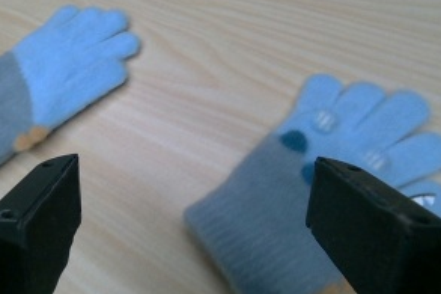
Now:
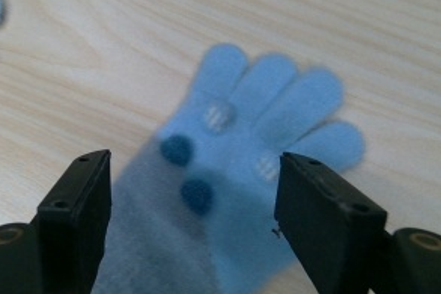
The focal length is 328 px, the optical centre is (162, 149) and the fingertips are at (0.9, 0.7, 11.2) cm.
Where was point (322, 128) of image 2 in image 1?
[416, 136]
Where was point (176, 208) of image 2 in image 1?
[297, 186]
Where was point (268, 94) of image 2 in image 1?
[365, 108]
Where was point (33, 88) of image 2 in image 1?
[162, 99]
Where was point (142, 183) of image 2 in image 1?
[264, 166]
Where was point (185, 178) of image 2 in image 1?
[304, 163]
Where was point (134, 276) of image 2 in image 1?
[258, 243]
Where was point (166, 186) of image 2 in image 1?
[287, 168]
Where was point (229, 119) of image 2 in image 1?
[335, 123]
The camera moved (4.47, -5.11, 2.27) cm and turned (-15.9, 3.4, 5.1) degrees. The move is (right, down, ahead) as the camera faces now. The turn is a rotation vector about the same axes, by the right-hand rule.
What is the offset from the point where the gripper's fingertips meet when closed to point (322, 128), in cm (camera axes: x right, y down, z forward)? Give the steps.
Same point in image 1: (416, 136)
Lens distortion: small
Without the rotation = (416, 136) rotated by (15.9, -3.4, -5.1) degrees = (394, 21)
Shift in y = 21 - 128 = -107 px
Pixels from centre = 21 - 149 = -128 px
Depth = (focal length × move down - pixels from centre × move ahead) / shift = (328 × (-5.11) - (-128) × 2.27) / (-107) = (-1676.08 - (-290.56)) / (-107) = -1385.52 / (-107) = 12.9 cm
Right of the camera = (x - centre x) × depth / focal length = (322 - 162) × 12.9 / 328 = 6.3 cm
Down from the camera = (y - centre y) × depth / focal length = (128 - 149) × 12.9 / 328 = -0.8 cm
From the fingertips = (right, down, depth) - fingertips = (6.3, -0.8, 12.9) - (0.9, 0.7, 11.2) = (5.4, -1.5, 1.7) cm
Between the fingers? no
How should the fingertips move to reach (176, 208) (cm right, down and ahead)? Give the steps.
Same point in image 1: (297, 186)
Lens distortion: small
Without the rotation = (297, 186) rotated by (15.9, -3.4, -5.1) degrees = (275, 83)
Shift in y = 83 - 208 = -125 px
Pixels from centre = 83 - 149 = -66 px
Depth = (focal length × move down - pixels from centre × move ahead) / shift = (328 × (-5.11) - (-66) × 2.27) / (-125) = (-1676.08 - (-149.82)) / (-125) = -1526.26 / (-125) = 12.2 cm
Right of the camera = (x - centre x) × depth / focal length = (176 - 162) × 12.2 / 328 = 0.5 cm
Down from the camera = (y - centre y) × depth / focal length = (208 - 149) × 12.2 / 328 = 2.2 cm
From the fingertips = (right, down, depth) - fingertips = (0.5, 2.2, 12.2) - (0.9, 0.7, 11.2) = (-0.4, 1.5, 1.0) cm
Between the fingers? maybe
